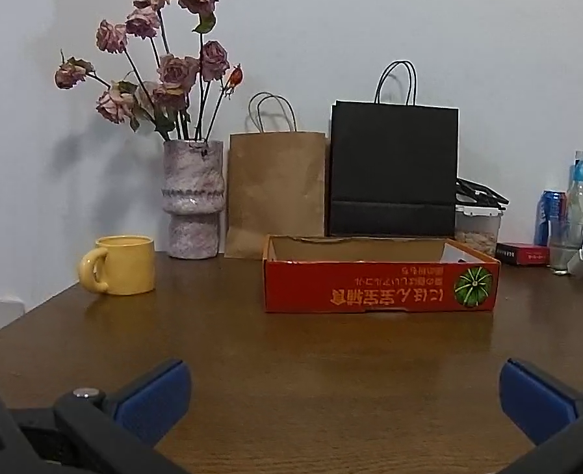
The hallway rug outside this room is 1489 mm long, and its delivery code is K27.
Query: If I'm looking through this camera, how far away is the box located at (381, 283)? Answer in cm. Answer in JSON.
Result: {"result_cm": 63.2}
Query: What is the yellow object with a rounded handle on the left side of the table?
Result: A mug
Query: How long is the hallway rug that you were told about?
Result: The hallway rug is 1489 mm long.
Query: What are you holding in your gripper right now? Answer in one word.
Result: Nothing
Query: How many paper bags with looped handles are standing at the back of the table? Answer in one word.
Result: Two
